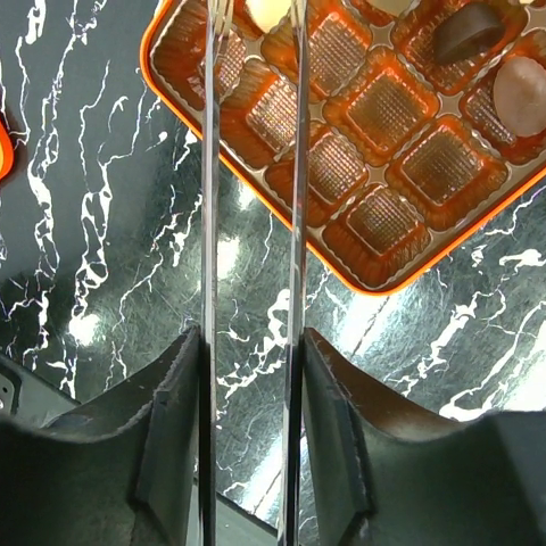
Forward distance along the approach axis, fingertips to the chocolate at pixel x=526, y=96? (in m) 0.116 metres
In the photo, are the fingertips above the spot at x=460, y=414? Yes
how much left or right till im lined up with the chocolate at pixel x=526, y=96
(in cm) Right 12.9 centimetres
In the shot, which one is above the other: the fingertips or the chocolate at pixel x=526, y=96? The chocolate at pixel x=526, y=96
